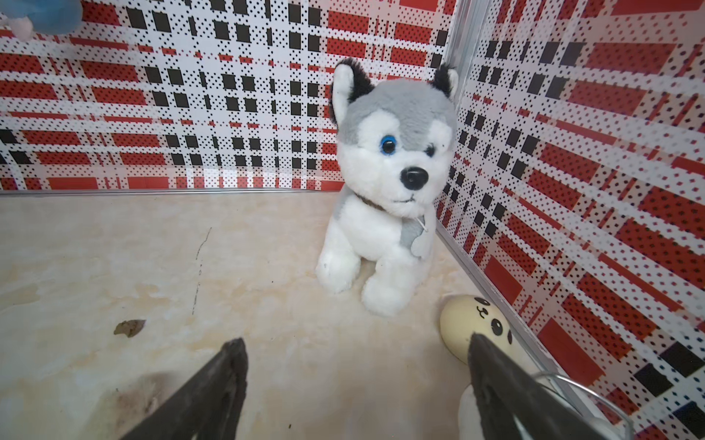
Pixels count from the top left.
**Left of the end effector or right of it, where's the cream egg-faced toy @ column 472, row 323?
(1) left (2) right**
2

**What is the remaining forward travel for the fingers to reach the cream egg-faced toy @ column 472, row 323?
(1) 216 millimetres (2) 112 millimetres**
2

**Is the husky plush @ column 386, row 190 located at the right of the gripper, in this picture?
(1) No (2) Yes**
2

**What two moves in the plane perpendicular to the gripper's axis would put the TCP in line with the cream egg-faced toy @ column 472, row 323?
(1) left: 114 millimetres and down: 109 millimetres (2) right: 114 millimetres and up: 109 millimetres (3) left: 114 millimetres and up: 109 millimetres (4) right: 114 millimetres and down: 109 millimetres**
4

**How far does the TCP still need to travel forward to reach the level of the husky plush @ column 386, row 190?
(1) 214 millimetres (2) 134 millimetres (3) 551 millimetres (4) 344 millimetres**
2

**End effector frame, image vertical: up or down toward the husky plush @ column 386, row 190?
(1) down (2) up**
2

